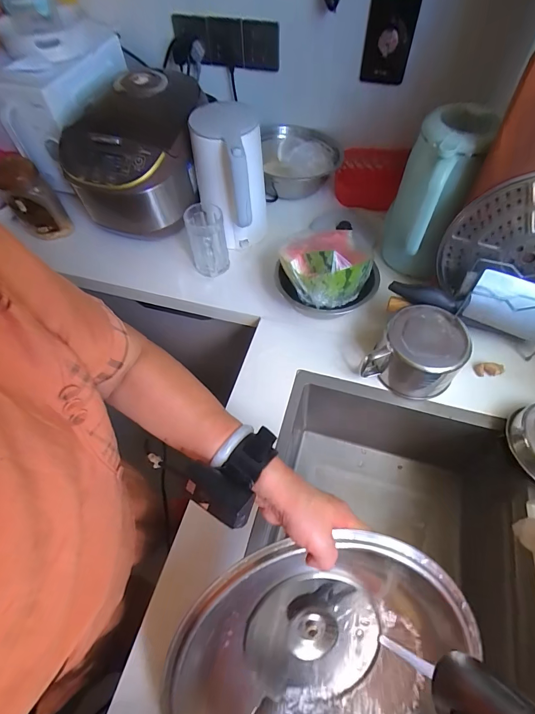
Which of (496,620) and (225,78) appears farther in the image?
(225,78)

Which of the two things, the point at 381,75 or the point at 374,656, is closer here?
the point at 374,656

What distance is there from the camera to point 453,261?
2.007ft

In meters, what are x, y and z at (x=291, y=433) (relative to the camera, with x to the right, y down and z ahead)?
(0.040, 0.130, 0.604)

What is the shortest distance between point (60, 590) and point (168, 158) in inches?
27.10

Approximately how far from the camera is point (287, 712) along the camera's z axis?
0.42 metres

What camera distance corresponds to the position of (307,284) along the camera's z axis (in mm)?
616

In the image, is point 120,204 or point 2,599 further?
point 120,204

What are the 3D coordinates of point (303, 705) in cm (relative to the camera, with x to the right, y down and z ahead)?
(4.3, 41.4, 42.3)

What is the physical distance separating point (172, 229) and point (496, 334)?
26.96 inches

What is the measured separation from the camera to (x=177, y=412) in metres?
0.35

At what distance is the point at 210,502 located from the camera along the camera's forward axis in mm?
315

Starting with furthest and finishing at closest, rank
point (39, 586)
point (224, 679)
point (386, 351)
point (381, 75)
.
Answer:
point (381, 75) > point (386, 351) > point (224, 679) > point (39, 586)

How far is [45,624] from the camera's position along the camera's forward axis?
10.36 inches

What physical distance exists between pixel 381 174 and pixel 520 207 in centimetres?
49.5

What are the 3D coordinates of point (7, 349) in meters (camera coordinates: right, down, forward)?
(-0.167, -0.005, 0.229)

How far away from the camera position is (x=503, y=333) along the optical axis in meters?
0.61

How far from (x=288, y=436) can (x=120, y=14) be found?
1.11 metres

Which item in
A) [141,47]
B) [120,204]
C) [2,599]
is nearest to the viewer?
[2,599]

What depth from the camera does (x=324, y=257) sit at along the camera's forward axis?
1.961 feet

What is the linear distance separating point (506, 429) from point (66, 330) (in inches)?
24.44

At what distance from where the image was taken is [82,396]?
0.942 ft

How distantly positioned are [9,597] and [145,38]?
1.17m
